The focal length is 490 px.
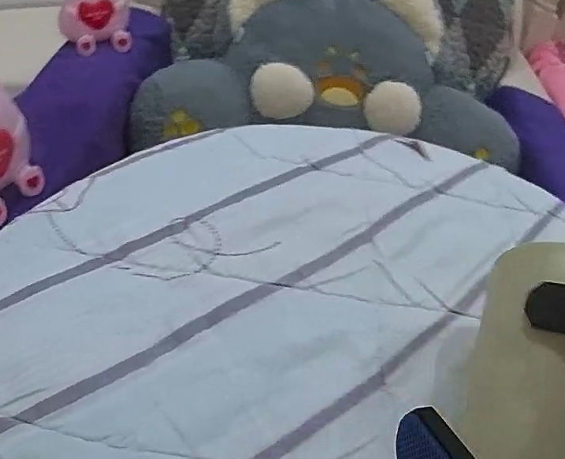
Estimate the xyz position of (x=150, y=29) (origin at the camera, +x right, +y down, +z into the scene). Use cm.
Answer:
(-20.9, -34.0, 74.7)

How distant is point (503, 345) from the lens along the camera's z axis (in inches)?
7.18

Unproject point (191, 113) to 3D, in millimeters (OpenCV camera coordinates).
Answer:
(-130, -171, 693)

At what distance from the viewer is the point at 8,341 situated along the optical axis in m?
0.196

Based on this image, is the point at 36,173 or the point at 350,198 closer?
the point at 350,198

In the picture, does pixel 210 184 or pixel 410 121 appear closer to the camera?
pixel 210 184

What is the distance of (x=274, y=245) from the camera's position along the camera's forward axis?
0.865 feet

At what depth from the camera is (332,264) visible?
26.2 cm

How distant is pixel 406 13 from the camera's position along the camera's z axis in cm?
73.4

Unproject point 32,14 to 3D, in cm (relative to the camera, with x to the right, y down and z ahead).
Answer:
(-59.2, -55.5, 101.1)

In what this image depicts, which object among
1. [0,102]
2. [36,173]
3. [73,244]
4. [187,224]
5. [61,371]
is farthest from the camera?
[36,173]

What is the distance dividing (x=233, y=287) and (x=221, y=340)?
0.031 metres

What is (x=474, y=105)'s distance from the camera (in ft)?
2.455

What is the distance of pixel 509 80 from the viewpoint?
32.86 inches

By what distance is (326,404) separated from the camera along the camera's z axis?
0.678 ft

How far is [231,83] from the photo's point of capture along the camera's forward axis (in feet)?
2.376

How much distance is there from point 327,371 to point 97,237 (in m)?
0.139

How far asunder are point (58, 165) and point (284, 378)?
1.324 ft

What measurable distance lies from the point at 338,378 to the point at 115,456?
105mm

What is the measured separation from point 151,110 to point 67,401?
1.835ft

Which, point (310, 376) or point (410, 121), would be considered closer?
point (310, 376)

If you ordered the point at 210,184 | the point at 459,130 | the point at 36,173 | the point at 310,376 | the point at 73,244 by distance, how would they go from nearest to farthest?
the point at 310,376 → the point at 73,244 → the point at 210,184 → the point at 36,173 → the point at 459,130

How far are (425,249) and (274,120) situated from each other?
0.509 metres
